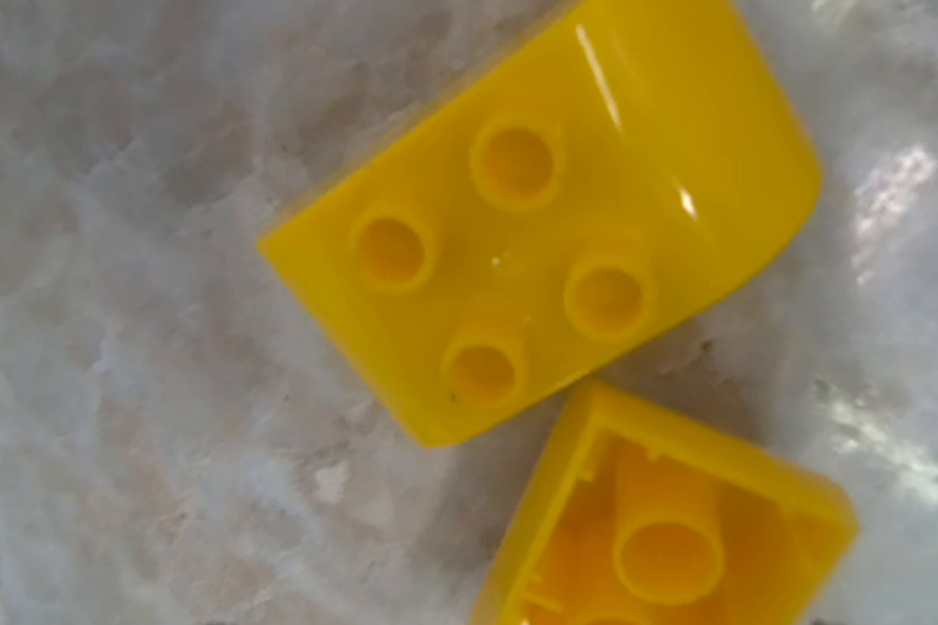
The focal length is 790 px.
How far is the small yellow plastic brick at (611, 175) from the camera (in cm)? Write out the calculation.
Real span ~ 5.6 cm
Edge pixels: (358, 370), (763, 59)
Apparent span = sqrt((763 - 358)**2 + (370 - 59)**2) = 511 px
Depth = focal length * real span / apparent span = 790 * 5.6 / 511 = 8.7 cm
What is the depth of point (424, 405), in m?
0.09
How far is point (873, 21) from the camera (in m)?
0.09
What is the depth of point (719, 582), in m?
0.10
